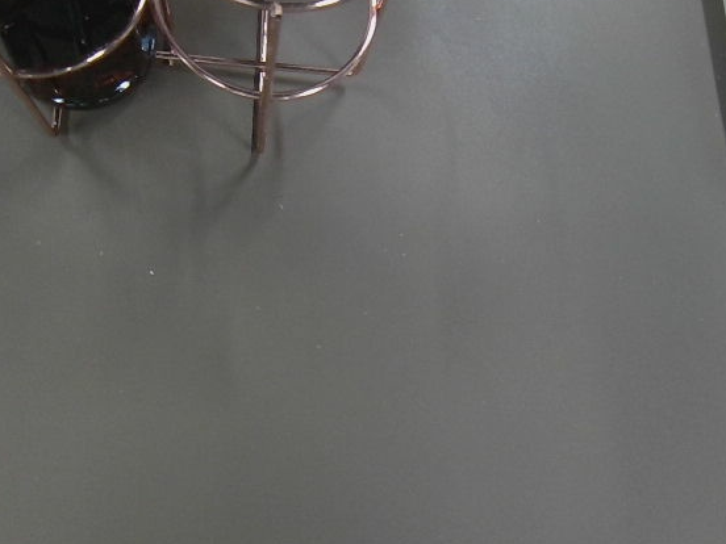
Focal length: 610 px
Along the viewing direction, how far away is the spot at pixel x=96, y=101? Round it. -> 0.27 m
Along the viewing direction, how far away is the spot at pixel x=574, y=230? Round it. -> 0.32 m
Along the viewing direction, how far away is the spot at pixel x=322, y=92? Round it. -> 0.31 m
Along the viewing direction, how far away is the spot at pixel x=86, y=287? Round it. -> 0.27 m
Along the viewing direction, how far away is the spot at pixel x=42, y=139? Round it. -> 0.27 m
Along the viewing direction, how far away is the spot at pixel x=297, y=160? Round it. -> 0.30 m
